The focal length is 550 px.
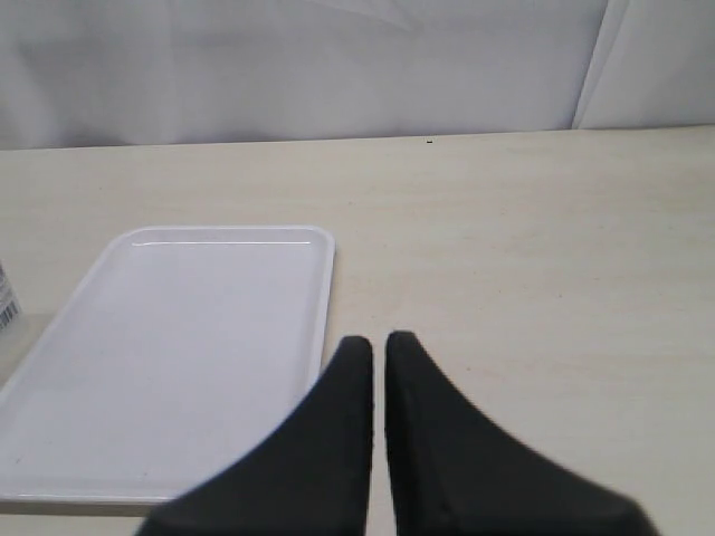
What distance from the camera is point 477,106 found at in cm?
65.8

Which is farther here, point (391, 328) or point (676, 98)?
point (676, 98)

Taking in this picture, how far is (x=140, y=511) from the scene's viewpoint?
29.4 cm

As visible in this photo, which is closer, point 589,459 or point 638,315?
point 589,459

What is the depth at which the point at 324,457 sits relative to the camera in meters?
0.069

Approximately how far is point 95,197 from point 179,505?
0.601 metres

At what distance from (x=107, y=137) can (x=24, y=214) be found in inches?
6.78

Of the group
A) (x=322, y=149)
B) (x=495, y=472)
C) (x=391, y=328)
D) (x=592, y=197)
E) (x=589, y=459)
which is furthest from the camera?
(x=322, y=149)

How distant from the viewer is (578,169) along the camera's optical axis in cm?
60.6

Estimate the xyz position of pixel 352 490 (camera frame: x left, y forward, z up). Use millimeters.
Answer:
(0, 60, -27)

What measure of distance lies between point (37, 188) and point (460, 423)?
657 millimetres

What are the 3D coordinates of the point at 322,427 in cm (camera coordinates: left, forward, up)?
(0.5, 7.8, -2.6)

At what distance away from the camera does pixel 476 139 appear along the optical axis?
0.682 meters

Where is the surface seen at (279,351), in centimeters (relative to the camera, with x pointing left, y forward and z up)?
(5.4, 38.7, -7.4)

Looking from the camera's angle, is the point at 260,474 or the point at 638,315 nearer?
the point at 260,474

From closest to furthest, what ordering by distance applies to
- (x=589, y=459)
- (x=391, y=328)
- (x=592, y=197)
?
(x=589, y=459) → (x=391, y=328) → (x=592, y=197)

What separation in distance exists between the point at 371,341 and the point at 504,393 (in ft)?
0.315

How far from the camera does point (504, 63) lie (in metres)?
0.621

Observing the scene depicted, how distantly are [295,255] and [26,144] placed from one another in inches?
17.49

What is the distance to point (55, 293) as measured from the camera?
453 mm

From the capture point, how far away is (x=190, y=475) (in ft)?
1.012

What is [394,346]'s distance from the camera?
4.22 inches

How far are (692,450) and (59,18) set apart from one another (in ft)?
2.231
